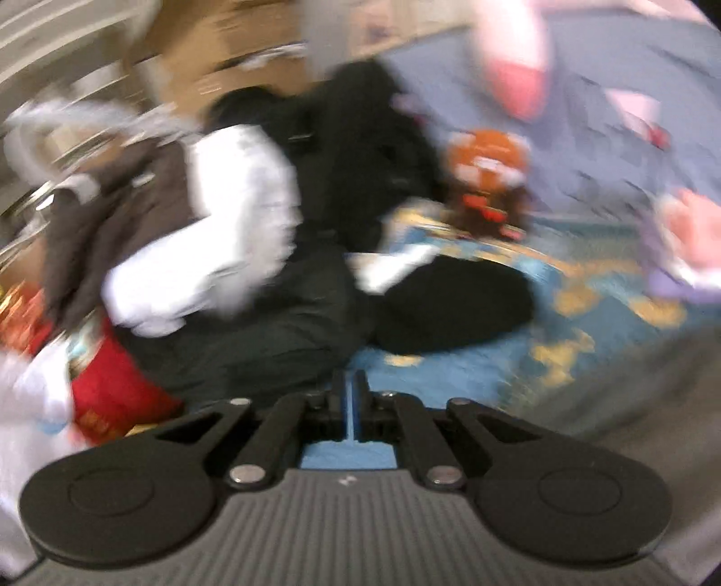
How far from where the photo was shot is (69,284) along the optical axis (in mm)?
379

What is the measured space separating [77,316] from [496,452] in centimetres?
54.1

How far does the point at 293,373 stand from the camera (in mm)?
399

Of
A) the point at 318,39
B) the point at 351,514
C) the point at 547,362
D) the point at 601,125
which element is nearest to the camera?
the point at 351,514

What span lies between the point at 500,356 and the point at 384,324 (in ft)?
0.526

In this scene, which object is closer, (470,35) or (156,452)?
(156,452)

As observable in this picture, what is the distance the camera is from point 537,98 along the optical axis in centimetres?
48.0

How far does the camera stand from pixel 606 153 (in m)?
0.477

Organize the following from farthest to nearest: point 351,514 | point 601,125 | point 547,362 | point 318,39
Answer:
point 318,39 → point 601,125 → point 547,362 → point 351,514

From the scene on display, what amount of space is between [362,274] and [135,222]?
1.271 ft

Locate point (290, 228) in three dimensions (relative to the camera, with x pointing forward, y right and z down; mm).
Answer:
(560, -89, -109)

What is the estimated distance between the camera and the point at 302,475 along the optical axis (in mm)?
60

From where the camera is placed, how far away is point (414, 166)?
692mm

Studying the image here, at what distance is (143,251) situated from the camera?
0.427m

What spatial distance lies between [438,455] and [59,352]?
53.4 centimetres

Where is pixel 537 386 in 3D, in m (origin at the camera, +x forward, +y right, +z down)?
(0.351, 0.241, 0.117)

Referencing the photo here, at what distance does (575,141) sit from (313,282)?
1.997 feet

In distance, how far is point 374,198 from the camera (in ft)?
2.058

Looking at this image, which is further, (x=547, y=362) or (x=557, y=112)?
(x=557, y=112)

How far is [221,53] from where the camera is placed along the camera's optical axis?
68.1cm

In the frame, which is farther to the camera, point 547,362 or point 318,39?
point 318,39

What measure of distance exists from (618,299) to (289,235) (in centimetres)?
53.5

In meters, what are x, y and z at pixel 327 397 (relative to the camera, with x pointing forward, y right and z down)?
(0.097, -0.005, 0.032)
